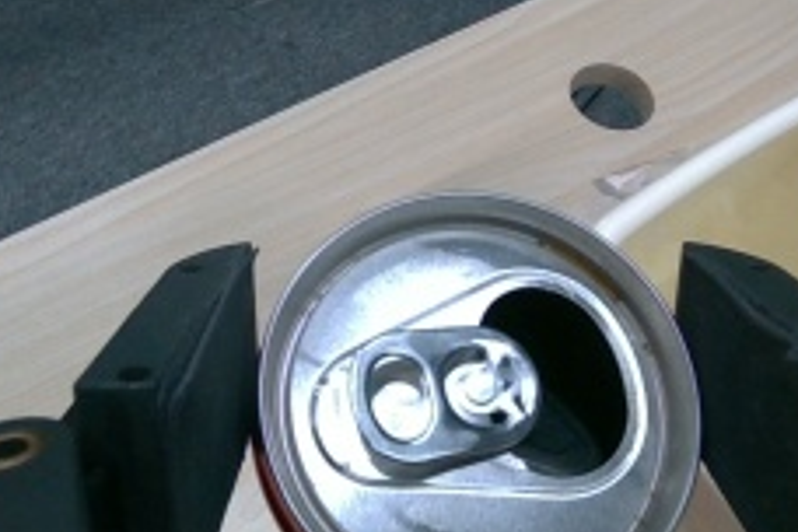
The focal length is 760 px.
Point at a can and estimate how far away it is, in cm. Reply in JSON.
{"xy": [477, 449], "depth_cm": 8.5}
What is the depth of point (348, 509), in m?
0.085
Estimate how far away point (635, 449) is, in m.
0.089
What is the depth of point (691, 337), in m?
0.098
